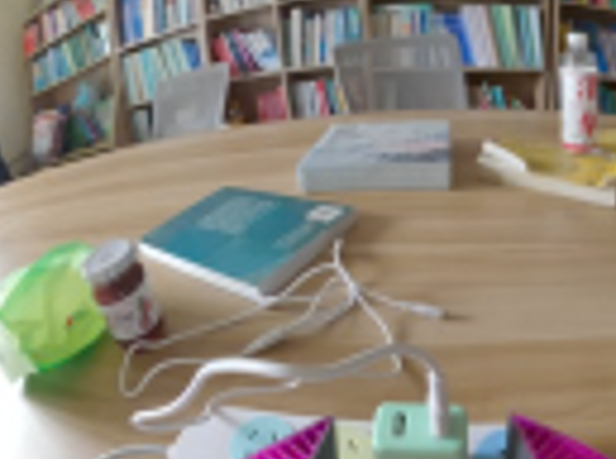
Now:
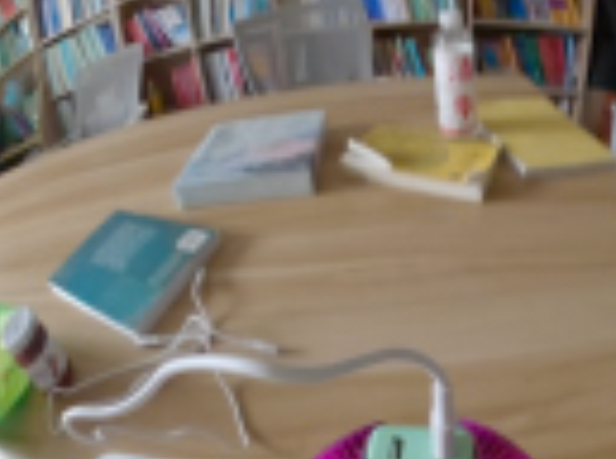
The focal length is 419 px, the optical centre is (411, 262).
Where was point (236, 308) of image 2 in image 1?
[383, 276]
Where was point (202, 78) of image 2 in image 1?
[289, 106]
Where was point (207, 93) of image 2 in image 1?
[293, 122]
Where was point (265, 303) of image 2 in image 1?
[416, 274]
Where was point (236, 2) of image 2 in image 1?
[327, 34]
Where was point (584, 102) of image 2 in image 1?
out of view
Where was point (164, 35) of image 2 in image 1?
[252, 59]
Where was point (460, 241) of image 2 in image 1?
[606, 235]
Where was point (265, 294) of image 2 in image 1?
[414, 266]
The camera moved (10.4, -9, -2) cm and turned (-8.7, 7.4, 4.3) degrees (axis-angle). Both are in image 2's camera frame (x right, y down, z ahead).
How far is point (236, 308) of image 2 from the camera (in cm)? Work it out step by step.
In image 1: (383, 276)
Lens distortion: too large to triangulate
Estimated depth ≈ 41.2 cm
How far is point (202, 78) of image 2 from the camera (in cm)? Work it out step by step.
In image 1: (289, 106)
Lens distortion: too large to triangulate
Estimated depth ≈ 161.6 cm
